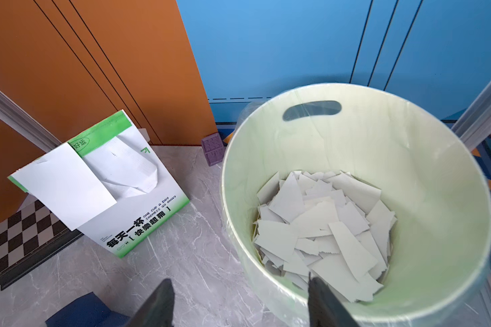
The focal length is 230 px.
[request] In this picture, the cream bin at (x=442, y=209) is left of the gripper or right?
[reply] right
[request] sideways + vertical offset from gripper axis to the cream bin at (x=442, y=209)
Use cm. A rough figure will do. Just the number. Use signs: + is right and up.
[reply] 23, -7
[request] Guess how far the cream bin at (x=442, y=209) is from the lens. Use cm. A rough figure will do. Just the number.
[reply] 26
